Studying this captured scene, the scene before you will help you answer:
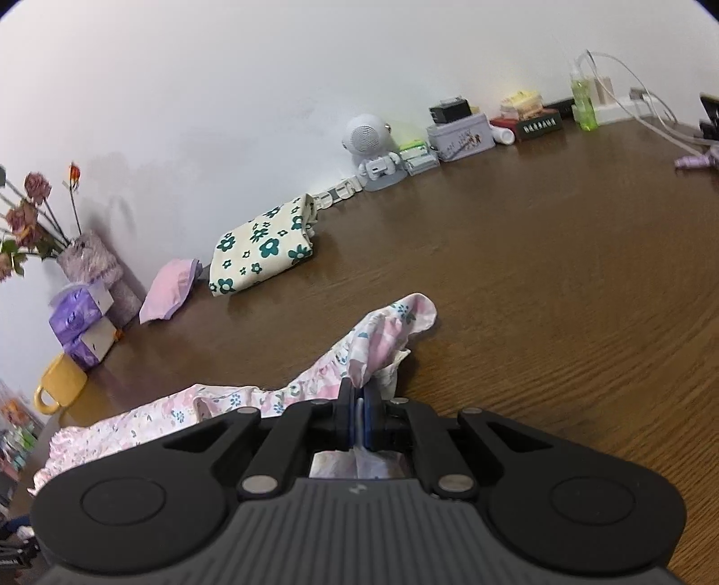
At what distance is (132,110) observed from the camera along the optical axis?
49.6cm

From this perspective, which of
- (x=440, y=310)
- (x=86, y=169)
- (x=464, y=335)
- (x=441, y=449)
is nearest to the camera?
(x=441, y=449)

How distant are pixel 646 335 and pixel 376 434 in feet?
0.555

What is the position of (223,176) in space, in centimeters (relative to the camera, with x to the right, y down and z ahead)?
(-27.5, -25.6, 60.1)

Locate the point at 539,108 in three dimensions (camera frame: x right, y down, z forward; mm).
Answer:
(335, -364, 481)

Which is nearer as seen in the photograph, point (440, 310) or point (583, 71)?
point (440, 310)

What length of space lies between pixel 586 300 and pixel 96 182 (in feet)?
2.968

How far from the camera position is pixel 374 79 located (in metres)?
0.517

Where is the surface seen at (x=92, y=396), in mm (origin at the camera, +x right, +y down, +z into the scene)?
(-463, 160, 426)

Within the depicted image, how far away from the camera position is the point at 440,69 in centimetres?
50.3

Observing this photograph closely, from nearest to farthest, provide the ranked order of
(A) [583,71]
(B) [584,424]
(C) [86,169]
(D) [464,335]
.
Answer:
(B) [584,424]
(D) [464,335]
(A) [583,71]
(C) [86,169]

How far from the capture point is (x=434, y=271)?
28.6 centimetres

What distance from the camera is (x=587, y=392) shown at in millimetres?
138

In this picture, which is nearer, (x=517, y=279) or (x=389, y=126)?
(x=517, y=279)

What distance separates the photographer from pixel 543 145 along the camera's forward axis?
42.9cm

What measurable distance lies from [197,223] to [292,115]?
1.000ft

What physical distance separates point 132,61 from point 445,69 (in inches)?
25.23

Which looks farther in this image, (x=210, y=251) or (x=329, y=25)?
(x=210, y=251)

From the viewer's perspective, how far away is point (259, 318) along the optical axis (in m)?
0.360

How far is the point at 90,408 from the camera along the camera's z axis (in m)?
0.391

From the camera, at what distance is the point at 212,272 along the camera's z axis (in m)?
0.431

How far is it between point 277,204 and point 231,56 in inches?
12.78

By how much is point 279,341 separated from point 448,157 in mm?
428
